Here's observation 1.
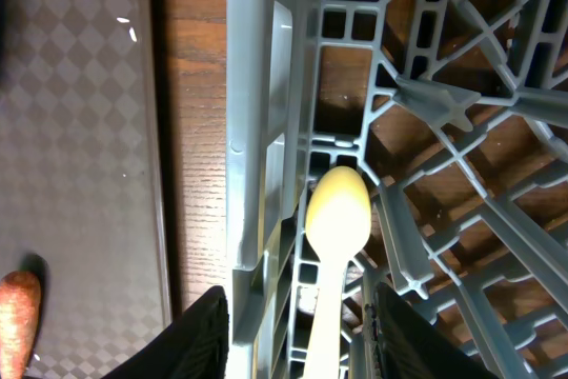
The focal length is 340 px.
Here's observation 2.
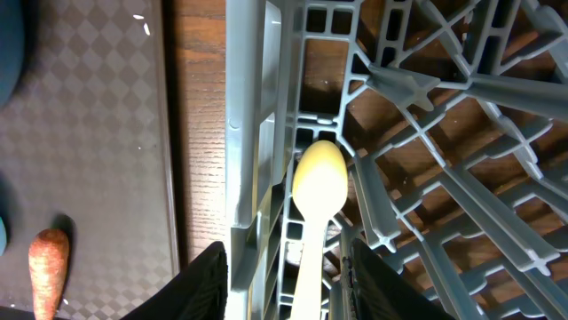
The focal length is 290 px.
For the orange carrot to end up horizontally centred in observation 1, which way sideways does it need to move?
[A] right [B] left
A
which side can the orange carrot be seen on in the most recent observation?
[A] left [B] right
A
